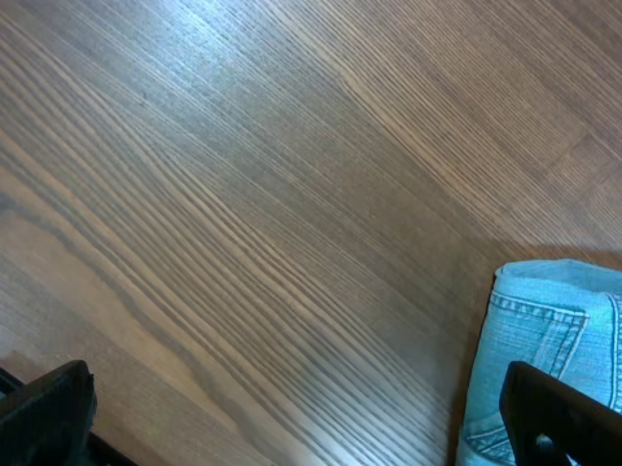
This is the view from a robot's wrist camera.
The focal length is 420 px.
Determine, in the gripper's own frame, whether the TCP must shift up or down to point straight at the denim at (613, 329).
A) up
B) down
B) down

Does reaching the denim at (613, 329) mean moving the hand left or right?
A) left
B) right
B) right

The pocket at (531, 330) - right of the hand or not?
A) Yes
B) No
A) Yes

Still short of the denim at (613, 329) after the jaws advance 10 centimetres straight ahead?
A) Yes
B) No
A) Yes

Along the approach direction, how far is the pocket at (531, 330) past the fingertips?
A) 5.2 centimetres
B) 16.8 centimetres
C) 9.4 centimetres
B) 16.8 centimetres

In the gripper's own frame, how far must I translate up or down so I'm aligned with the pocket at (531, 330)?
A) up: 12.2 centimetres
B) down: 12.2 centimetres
B) down: 12.2 centimetres

